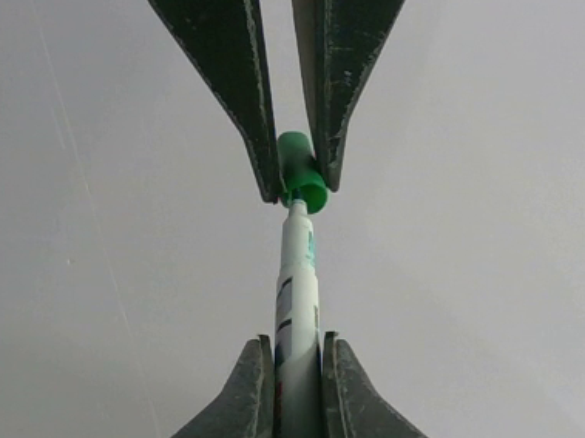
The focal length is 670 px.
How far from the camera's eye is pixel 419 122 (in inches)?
28.12

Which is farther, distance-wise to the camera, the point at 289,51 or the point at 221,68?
the point at 289,51

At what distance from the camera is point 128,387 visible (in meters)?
0.725

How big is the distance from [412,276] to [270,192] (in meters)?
0.567

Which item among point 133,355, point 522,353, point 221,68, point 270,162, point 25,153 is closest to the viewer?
point 221,68

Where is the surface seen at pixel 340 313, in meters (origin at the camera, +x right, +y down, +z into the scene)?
(0.053, 0.107, 0.739)

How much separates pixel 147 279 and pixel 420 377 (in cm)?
33.0

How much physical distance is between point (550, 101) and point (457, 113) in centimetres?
10.5

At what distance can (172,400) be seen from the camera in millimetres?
733

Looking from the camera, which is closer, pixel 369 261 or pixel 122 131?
pixel 122 131

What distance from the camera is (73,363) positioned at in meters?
0.713

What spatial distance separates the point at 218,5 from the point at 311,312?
2.74 inches

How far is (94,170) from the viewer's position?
2.255 feet

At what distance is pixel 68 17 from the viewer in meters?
0.663

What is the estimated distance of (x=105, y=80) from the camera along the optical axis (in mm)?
676

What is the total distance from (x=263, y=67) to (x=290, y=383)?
0.281 ft

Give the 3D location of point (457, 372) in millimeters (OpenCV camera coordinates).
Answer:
(194, 181, 767)

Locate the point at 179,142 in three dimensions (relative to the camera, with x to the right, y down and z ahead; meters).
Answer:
(-0.115, -0.077, 0.693)

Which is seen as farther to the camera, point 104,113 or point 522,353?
point 522,353

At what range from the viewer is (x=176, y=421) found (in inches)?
29.05

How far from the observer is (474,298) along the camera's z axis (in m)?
0.753

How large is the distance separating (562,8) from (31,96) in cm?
55.0

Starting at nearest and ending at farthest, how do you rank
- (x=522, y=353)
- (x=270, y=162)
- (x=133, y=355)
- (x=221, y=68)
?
(x=221, y=68)
(x=270, y=162)
(x=133, y=355)
(x=522, y=353)
